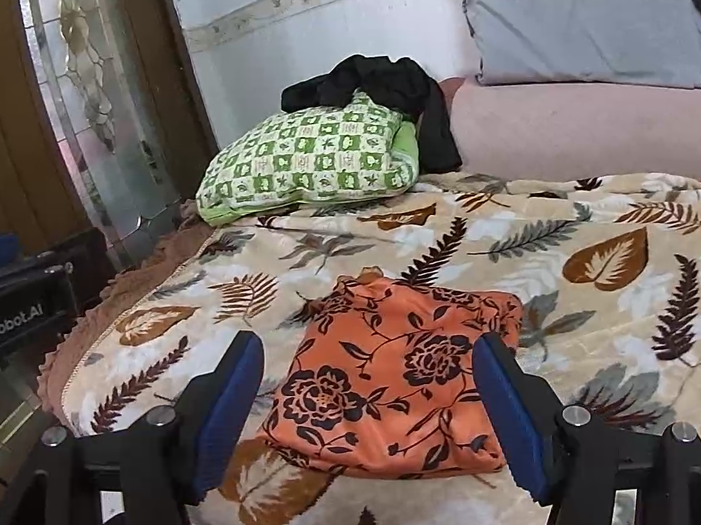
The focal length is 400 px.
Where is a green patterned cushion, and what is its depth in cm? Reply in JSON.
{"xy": [351, 153], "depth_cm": 77.5}
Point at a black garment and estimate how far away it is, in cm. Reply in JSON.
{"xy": [397, 86], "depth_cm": 85.8}
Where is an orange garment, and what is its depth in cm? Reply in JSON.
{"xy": [376, 397], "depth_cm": 35.1}
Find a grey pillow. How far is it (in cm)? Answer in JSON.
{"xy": [598, 8], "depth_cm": 66.1}
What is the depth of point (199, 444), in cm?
7.3
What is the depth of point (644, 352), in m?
0.357
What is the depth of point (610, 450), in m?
0.064
